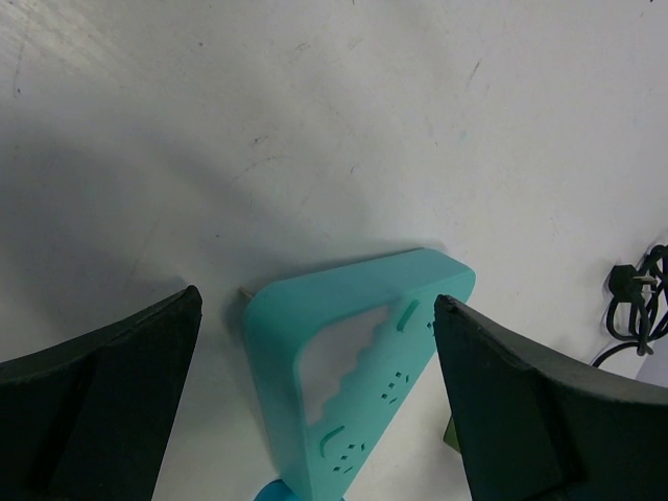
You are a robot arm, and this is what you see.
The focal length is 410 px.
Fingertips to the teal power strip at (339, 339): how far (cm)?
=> Something like 1.7 cm.
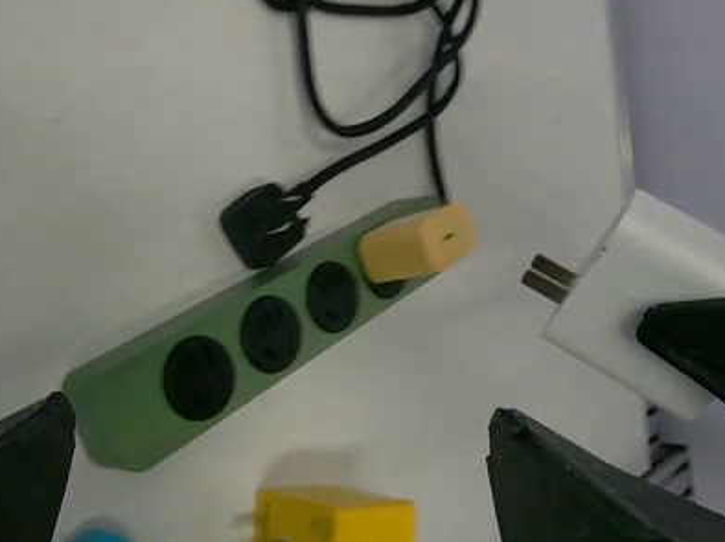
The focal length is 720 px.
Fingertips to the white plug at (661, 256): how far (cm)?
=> Something like 13.3 cm.
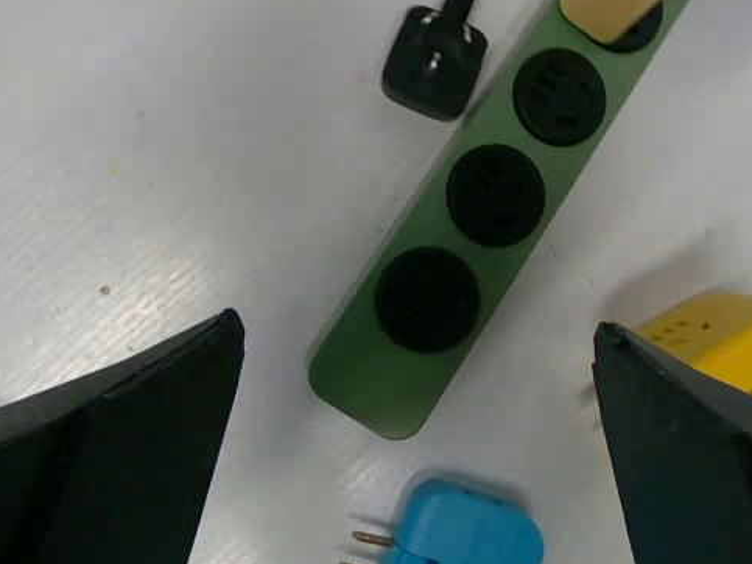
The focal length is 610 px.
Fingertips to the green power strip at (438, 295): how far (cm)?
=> Something like 6.4 cm.
